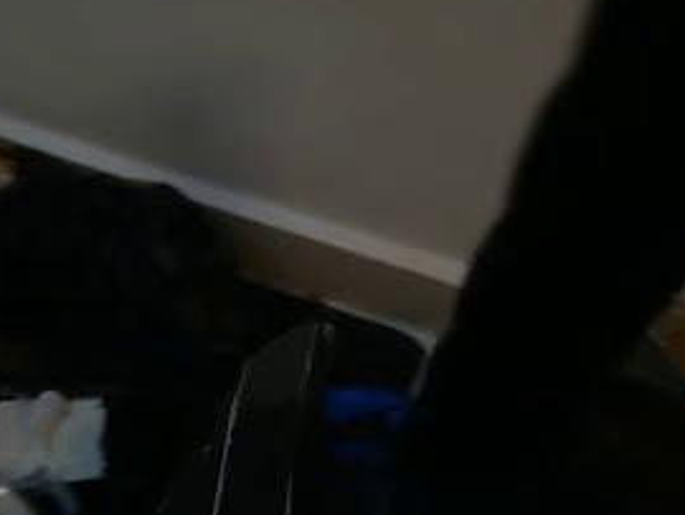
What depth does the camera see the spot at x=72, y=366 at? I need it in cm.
I'd estimate 67 cm.
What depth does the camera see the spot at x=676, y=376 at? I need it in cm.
I'd estimate 10 cm.
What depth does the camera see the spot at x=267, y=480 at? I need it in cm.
I'd estimate 8 cm.
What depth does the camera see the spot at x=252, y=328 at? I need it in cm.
I'd estimate 71 cm.
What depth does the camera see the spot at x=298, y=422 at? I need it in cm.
I'd estimate 9 cm.
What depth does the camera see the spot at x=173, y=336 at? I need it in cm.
I'd estimate 68 cm.
